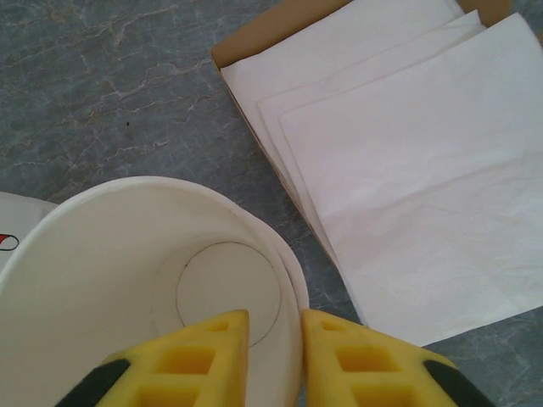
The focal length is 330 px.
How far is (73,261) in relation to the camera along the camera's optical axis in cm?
10.7

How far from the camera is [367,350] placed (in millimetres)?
70

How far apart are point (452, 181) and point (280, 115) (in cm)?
13.9

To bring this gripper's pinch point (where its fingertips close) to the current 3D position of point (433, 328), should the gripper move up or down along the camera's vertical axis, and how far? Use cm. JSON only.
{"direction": "down", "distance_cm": 3.6}

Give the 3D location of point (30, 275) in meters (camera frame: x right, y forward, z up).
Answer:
(-0.071, 0.096, -0.022)

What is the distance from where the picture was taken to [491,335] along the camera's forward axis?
25.8 cm

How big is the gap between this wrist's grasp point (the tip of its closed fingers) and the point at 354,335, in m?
0.027

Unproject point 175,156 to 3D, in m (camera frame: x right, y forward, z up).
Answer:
(-0.091, 0.301, 0.040)

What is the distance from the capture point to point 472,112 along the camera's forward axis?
257 millimetres

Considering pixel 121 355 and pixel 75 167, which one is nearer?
pixel 121 355

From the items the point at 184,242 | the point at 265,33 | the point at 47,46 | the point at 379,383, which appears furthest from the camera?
the point at 47,46

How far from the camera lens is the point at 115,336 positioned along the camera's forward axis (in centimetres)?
13.2

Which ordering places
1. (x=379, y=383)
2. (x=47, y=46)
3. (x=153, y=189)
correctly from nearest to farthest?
(x=379, y=383), (x=153, y=189), (x=47, y=46)

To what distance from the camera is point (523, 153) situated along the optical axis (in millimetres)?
232

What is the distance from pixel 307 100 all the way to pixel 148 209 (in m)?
0.200

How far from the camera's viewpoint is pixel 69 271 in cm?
10.8

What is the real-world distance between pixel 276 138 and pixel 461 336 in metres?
0.215

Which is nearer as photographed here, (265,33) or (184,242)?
(184,242)

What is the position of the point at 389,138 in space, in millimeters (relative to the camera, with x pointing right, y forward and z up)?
(90, 260, 49)

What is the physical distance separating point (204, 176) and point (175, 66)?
11.5 centimetres

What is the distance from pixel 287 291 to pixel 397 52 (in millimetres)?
263

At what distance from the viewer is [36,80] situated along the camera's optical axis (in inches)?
12.82

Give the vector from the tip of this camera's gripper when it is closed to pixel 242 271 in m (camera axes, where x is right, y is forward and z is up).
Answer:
(-0.016, 0.063, 0.002)

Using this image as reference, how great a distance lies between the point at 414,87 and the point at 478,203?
0.109 meters

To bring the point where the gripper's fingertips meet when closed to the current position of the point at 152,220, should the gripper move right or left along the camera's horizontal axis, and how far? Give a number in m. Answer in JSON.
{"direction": "left", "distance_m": 0.044}

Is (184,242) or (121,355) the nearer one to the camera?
(121,355)

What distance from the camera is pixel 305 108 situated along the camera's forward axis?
27.3 cm
